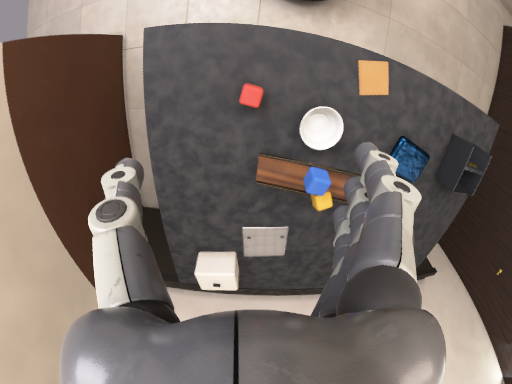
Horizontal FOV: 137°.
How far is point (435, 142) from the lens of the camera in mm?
575

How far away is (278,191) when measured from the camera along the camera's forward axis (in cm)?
68.6

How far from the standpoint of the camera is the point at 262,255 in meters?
0.861

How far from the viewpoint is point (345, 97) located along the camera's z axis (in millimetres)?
511

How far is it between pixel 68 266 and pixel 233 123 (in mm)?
1002

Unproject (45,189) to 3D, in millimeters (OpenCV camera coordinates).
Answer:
(-857, -10, 570)

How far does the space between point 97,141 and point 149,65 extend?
29.73 inches

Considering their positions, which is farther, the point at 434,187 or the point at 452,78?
the point at 452,78

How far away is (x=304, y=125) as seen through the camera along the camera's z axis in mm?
548

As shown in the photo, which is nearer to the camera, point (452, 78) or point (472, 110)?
point (472, 110)

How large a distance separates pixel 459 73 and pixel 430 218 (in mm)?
1316

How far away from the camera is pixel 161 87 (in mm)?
485

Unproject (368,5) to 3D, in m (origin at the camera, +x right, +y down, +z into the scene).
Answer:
(0.671, -1.112, 0.802)

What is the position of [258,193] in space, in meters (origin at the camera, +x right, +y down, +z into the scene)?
(0.008, 0.005, 0.689)

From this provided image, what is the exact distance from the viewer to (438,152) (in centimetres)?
59.7

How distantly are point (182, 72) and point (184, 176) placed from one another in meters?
0.315

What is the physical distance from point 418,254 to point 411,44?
4.410 feet

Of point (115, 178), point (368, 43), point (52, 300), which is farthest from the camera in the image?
point (368, 43)

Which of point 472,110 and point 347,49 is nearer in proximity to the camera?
point 347,49

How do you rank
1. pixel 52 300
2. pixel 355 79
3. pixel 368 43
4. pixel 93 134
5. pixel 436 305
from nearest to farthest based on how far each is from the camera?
pixel 355 79, pixel 52 300, pixel 93 134, pixel 368 43, pixel 436 305

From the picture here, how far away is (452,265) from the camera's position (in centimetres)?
150.5

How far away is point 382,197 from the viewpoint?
0.263ft

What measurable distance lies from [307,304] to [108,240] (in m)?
1.438
